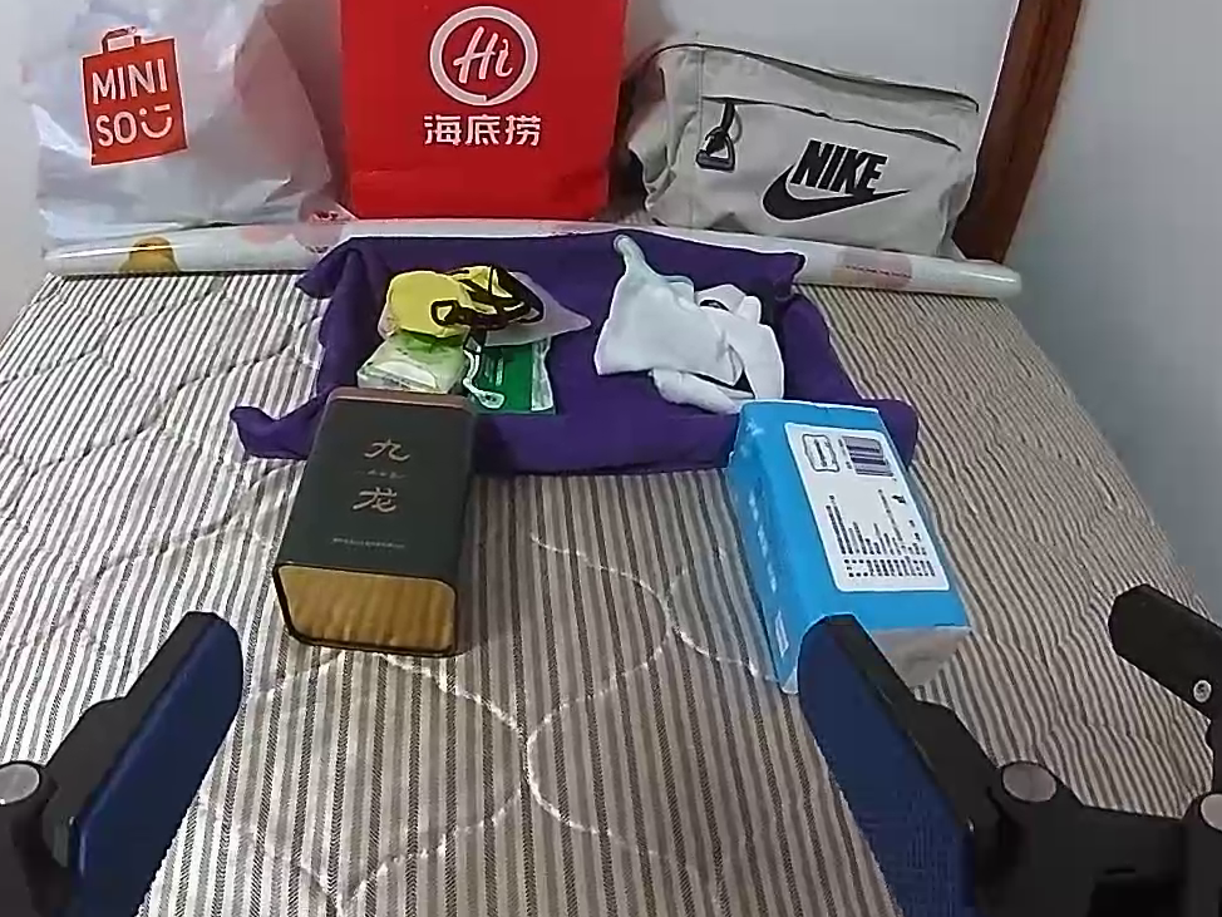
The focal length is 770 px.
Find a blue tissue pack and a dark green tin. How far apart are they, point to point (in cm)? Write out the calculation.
Blue tissue pack: pixel (847, 538), depth ≈ 34.0 cm
Dark green tin: pixel (383, 533), depth ≈ 32.3 cm
Gap across the image ≈ 21.4 cm
Depth gap = 34.0 − 32.3 = 1.7 cm
Straight-line distance = √(gap across the image² + depth gap²) = √(21.4² + 1.7²) = 21.5 cm
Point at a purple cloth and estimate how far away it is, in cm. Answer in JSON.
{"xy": [596, 438], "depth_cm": 42.9}
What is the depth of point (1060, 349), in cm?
70.8
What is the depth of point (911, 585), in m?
0.320
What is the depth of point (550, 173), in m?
0.636
